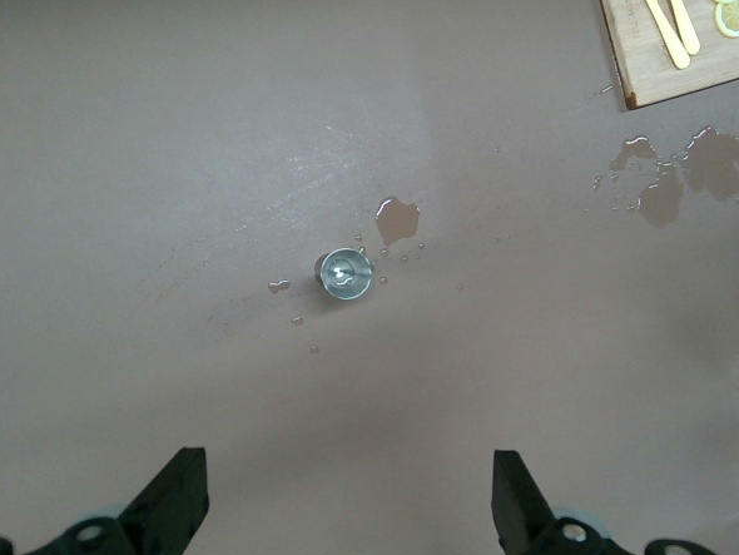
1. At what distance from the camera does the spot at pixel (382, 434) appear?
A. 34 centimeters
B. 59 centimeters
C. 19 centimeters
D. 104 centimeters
B.
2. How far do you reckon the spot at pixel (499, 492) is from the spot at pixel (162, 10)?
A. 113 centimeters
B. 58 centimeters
B.
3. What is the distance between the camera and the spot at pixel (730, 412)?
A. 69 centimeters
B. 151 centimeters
A.
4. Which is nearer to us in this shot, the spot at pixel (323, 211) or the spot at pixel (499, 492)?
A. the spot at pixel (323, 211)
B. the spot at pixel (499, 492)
B.
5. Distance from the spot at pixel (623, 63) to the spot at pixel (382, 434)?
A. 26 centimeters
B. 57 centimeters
B.
